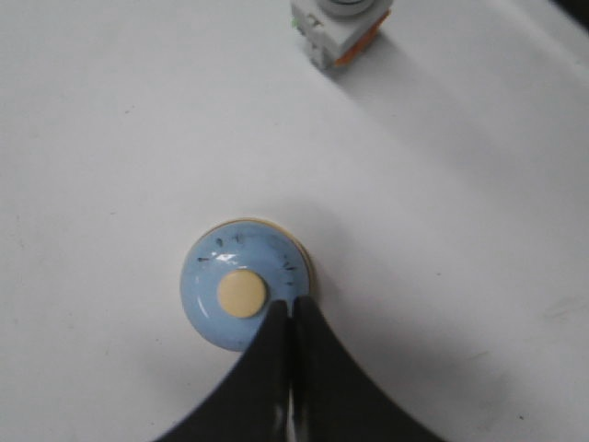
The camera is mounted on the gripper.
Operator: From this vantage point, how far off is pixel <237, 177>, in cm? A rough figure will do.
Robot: roughly 23 centimeters
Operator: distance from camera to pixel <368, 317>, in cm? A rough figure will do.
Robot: roughly 23 centimeters
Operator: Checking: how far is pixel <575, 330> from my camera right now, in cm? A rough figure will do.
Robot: roughly 23 centimeters
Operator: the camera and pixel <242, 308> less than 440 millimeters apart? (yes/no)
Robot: yes
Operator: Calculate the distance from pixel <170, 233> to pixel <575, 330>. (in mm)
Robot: roughly 210 millimeters
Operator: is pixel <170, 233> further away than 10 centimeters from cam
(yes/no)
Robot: yes
